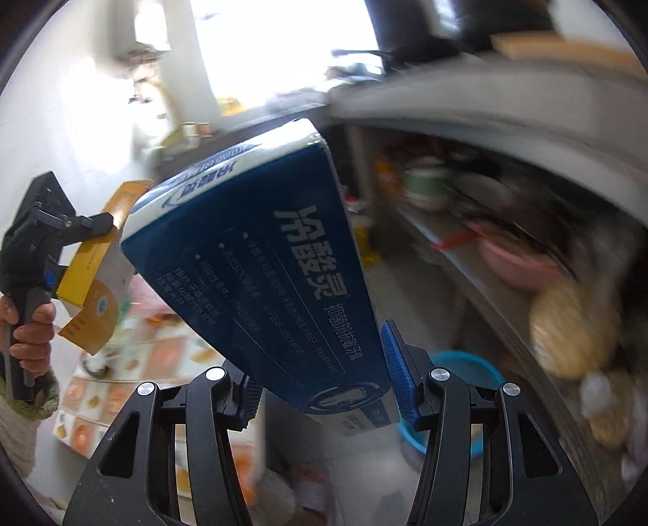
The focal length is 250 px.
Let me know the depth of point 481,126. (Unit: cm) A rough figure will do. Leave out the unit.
25
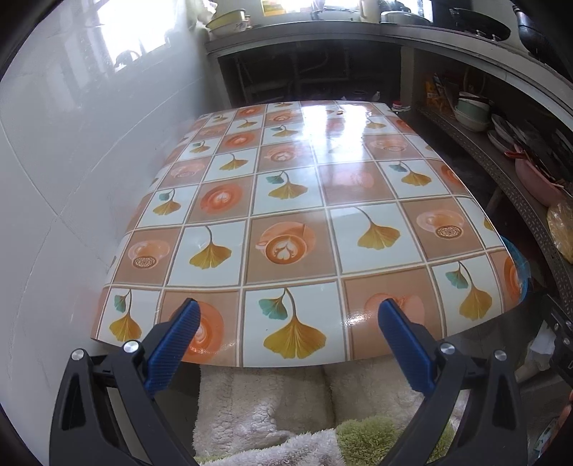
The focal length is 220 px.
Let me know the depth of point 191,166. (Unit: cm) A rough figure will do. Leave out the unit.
40
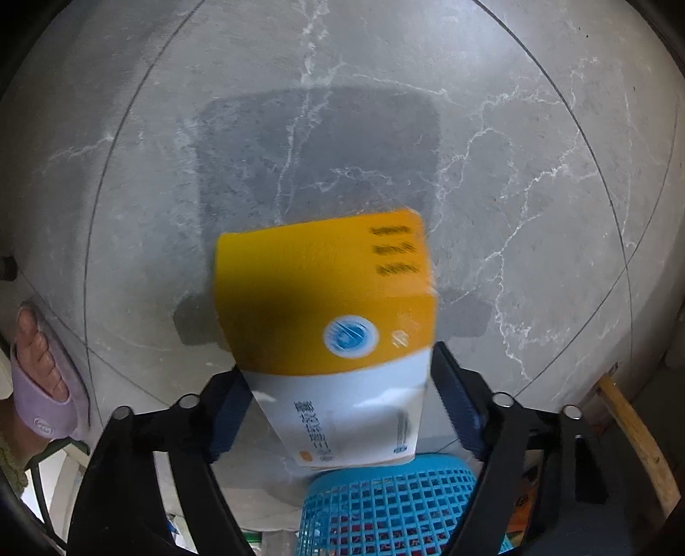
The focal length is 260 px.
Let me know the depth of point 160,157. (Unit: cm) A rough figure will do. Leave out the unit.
8
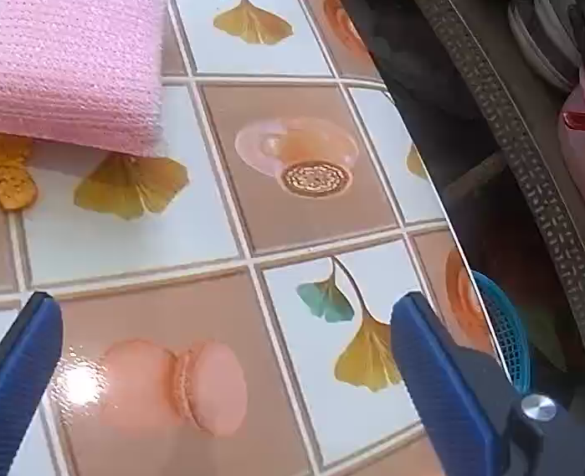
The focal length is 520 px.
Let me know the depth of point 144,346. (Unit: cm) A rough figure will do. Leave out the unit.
19
